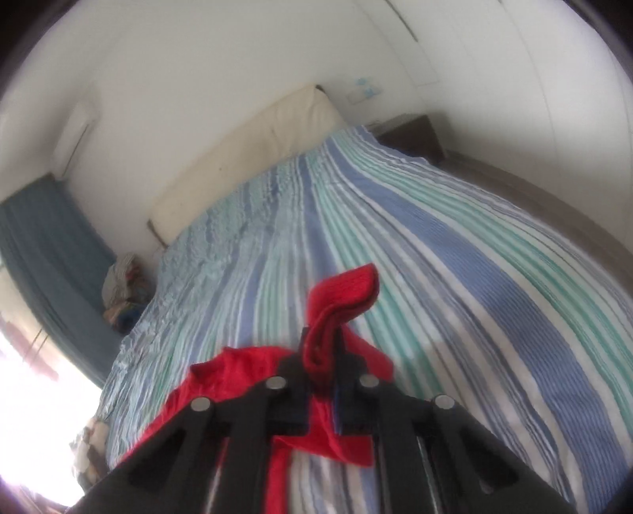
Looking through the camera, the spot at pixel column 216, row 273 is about 96.3 cm away.
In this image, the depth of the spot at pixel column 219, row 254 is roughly 112.9 cm.
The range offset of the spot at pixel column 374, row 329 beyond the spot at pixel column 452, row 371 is 10.4 cm.
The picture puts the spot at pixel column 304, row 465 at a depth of 22.4 cm.
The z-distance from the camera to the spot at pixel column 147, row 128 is 127.4 cm.
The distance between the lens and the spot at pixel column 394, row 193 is 55.2 cm.
